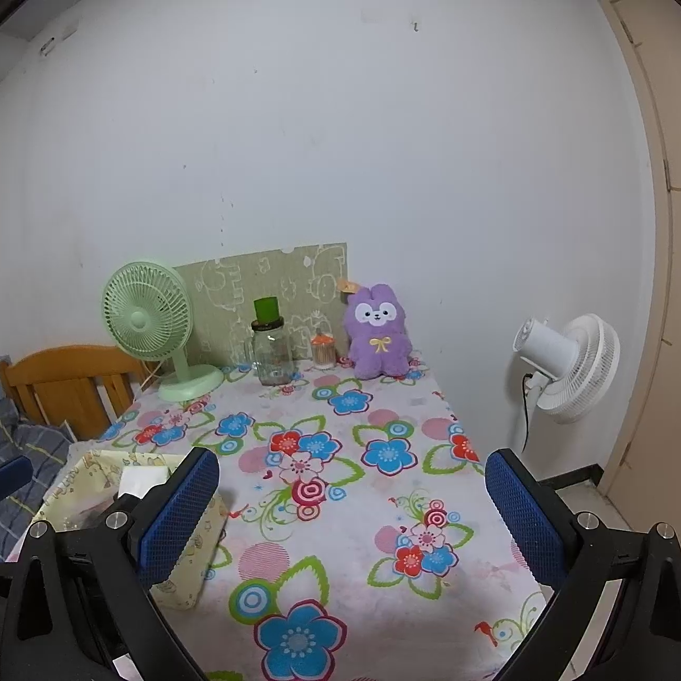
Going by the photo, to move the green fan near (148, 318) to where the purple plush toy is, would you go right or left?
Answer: Right
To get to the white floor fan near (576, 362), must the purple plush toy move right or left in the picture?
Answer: Right
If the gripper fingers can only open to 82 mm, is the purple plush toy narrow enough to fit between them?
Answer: No
